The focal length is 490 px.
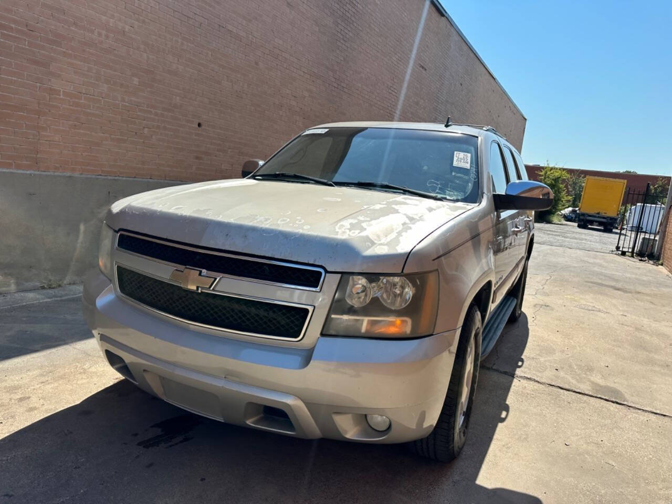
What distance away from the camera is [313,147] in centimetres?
380

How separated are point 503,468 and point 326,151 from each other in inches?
94.4

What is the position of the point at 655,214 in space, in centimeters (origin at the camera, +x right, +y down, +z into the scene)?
(1588, -186, 2417)

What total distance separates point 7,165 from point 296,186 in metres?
3.35

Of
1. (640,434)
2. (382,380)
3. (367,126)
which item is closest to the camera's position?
(382,380)

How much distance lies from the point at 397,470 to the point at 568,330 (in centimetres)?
387

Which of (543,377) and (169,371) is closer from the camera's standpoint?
(169,371)

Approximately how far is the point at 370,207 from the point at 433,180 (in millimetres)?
813

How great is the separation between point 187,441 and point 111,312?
80 centimetres

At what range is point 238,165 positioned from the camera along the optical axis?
25.3 feet

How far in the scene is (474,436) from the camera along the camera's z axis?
2.96m

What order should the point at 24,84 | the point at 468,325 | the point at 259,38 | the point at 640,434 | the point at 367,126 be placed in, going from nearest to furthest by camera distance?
the point at 468,325 → the point at 640,434 → the point at 367,126 → the point at 24,84 → the point at 259,38

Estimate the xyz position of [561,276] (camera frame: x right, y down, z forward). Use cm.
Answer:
(445, 48, 961)

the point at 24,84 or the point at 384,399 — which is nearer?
the point at 384,399

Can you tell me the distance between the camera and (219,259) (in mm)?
2072

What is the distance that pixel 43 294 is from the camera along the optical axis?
4.94 metres

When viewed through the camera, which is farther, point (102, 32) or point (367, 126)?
point (102, 32)

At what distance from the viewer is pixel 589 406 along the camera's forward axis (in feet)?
11.7

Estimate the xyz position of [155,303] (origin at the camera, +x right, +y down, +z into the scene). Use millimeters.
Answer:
(-834, 238, 2244)

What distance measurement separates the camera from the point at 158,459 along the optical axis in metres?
2.38

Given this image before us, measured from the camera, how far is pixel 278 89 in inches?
330

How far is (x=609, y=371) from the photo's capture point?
4316mm

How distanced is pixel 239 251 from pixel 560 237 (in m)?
21.2
